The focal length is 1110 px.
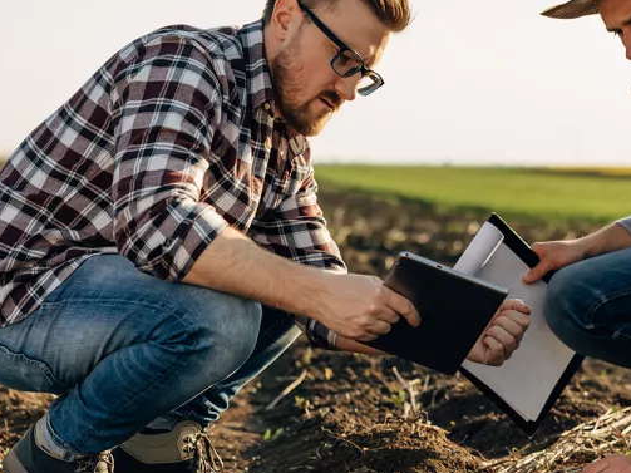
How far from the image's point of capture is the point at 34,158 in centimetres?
329

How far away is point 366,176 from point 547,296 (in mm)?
16711

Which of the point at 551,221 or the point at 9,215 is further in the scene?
the point at 551,221

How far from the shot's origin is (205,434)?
3718 millimetres

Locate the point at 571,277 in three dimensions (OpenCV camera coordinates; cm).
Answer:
(87, 14, 372)

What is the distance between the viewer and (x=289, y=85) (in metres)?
3.27

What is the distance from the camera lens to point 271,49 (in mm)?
3251

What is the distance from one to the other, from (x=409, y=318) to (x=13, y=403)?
2.33m

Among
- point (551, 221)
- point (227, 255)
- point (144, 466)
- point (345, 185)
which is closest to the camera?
point (227, 255)

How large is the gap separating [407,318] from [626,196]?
1260 cm

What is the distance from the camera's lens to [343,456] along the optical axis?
3.73 metres

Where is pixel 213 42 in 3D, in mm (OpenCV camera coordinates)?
(-287, -554, 3227)

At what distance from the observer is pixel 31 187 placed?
329 centimetres

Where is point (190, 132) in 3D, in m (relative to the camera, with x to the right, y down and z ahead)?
(-0.33, -0.28, 3.03)

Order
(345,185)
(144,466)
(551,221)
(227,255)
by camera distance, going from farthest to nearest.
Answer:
(345,185) → (551,221) → (144,466) → (227,255)

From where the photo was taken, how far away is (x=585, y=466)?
3.38 meters

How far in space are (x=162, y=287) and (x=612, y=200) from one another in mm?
11897

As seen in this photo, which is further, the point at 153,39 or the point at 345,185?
the point at 345,185

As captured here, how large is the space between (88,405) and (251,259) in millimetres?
692

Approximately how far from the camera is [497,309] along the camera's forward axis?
9.76 ft

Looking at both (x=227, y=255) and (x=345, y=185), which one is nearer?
(x=227, y=255)

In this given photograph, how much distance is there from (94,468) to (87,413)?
21 centimetres

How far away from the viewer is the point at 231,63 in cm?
322
